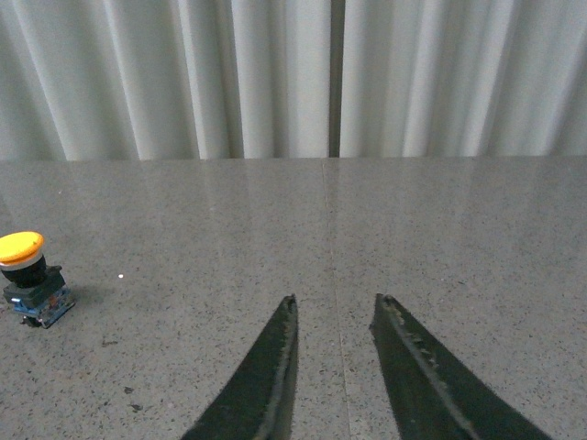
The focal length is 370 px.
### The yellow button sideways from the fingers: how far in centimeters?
That's 22.1 cm to the left.

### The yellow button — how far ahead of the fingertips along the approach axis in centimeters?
15.8 cm forward.

